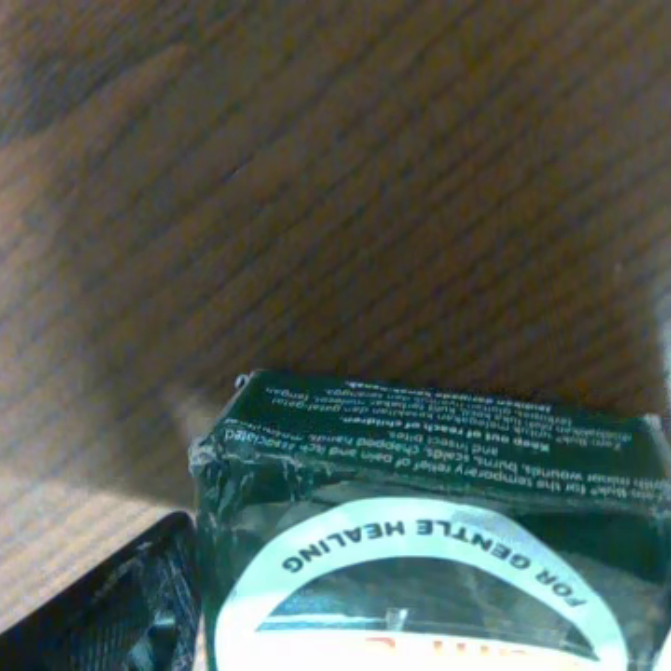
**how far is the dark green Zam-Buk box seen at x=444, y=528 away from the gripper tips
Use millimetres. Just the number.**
26

